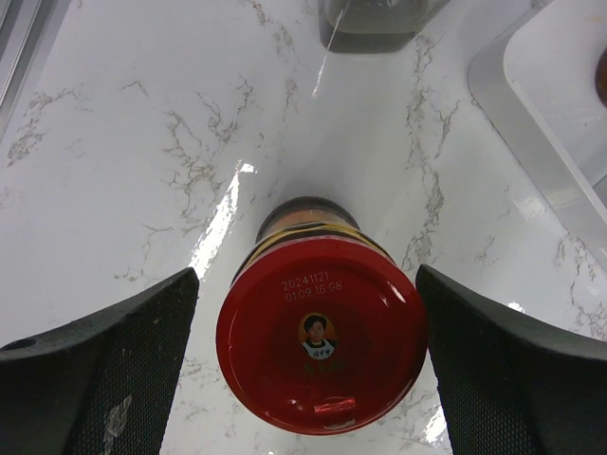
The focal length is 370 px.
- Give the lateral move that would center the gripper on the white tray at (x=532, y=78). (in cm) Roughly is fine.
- For the white tray at (x=532, y=78): 14 cm right.
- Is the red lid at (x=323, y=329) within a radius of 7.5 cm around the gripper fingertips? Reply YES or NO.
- YES.
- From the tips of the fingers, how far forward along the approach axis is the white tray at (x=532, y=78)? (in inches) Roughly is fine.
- Approx. 5 in.
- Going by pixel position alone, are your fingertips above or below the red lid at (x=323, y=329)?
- The fingertips appear above the red lid at (x=323, y=329) in the image.
